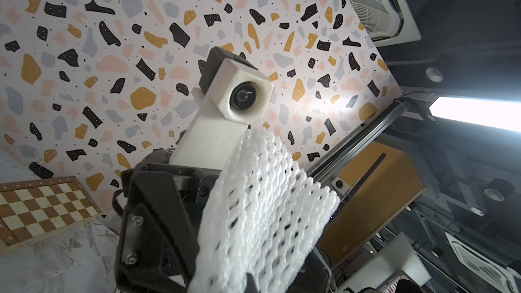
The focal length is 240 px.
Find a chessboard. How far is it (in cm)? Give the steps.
Location: (30, 210)
Endpoints: (17, 182), (40, 240)
Size in the image = √((40 − 17)² + (240 − 182)²) = 62 px
True size ≈ 12.7 cm
Distance from the camera = focal length × true size / size in the image = 240 × 12.7 / 62 = 49.2 cm
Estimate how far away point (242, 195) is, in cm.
10.6
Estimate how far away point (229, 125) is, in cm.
16.6
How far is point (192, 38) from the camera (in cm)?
62.8
